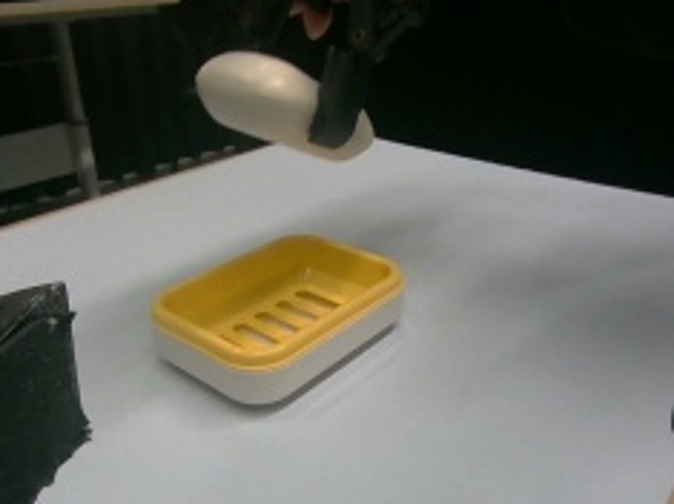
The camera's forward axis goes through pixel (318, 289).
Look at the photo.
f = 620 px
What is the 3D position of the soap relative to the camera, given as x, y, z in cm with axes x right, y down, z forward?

(-1.7, -7.6, 25.0)

